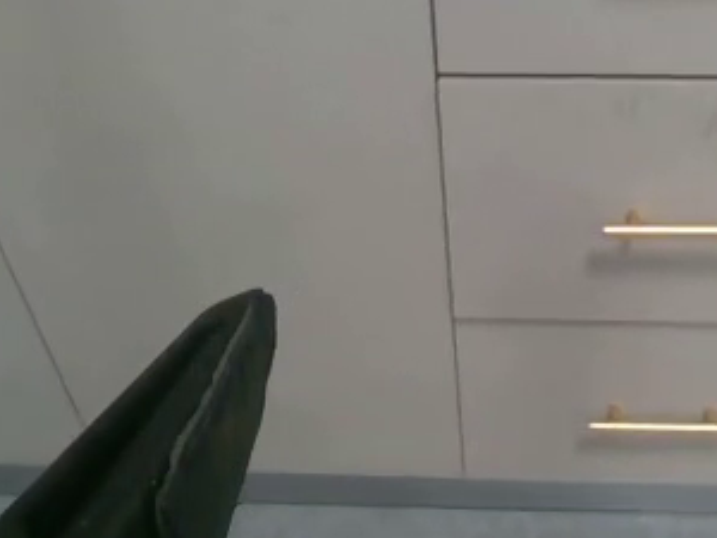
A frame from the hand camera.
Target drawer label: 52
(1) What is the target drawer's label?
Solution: 52
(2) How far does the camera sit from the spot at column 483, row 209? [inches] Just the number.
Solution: 24.5
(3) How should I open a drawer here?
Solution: Grip the middle of its bar handle and pull straight out gently.
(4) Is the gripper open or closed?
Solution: It looks closed.
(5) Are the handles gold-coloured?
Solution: Yes, they are.
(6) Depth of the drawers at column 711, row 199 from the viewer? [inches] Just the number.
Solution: 22.7
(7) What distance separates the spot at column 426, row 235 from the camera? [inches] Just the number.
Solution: 25.5
